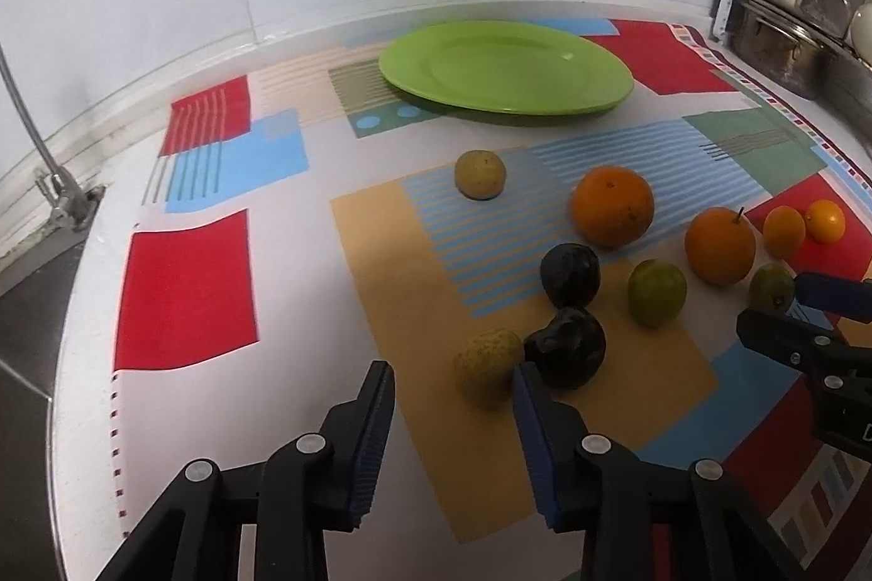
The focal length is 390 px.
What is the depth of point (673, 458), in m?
0.12
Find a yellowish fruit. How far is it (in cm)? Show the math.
Position in the image: (480, 171)
Edges: (454, 175), (506, 175)
Apparent size = 506 − 454 = 52 px
Actual size ≈ 2.7 cm
Distance = focal length × actual size / apparent size = 390 × 2.7 / 52 = 20.2 cm
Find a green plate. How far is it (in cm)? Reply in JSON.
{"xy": [504, 66], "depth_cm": 30.7}
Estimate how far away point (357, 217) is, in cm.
19.9
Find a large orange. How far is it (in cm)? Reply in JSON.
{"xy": [612, 206], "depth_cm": 16.0}
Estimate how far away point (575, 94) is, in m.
0.27
